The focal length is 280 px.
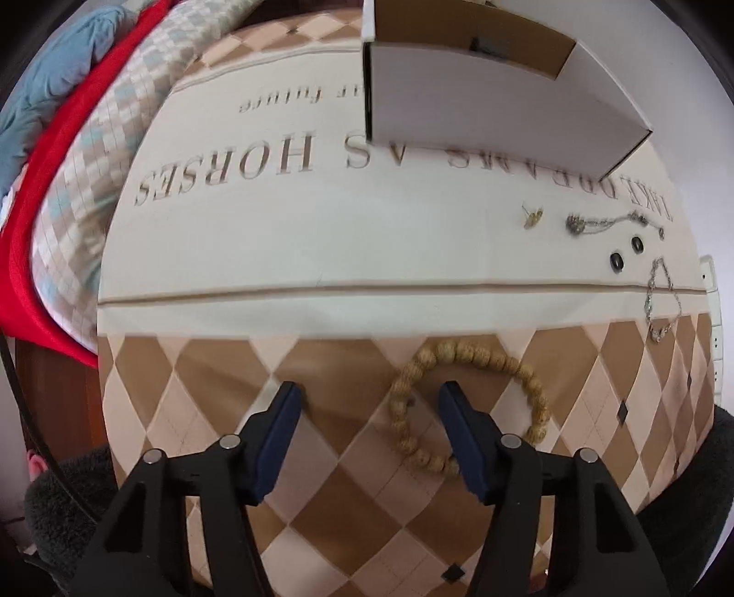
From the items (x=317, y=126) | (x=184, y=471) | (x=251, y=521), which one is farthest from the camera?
(x=317, y=126)

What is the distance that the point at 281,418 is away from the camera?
0.306ft

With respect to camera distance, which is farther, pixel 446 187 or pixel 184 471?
pixel 446 187

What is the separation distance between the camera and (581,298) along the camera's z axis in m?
0.13

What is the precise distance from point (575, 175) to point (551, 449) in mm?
183

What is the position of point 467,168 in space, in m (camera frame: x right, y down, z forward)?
(0.058, -0.084, 0.144)

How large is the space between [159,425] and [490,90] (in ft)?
0.83

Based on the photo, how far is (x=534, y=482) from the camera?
0.06 meters

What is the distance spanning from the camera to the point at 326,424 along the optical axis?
0.400ft

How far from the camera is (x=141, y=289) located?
13.4cm

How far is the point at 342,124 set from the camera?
15.1 centimetres

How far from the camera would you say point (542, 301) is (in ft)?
0.43

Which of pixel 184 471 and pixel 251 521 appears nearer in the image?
pixel 184 471

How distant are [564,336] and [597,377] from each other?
3.8 centimetres

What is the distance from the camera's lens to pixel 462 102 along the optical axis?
0.11m

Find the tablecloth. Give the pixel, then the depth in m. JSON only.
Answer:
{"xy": [320, 256], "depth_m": 0.135}

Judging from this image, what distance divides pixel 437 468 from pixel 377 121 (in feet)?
0.59

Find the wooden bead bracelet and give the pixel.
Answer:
[527, 372]

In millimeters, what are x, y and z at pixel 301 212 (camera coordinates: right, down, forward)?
(-36, -52, 140)
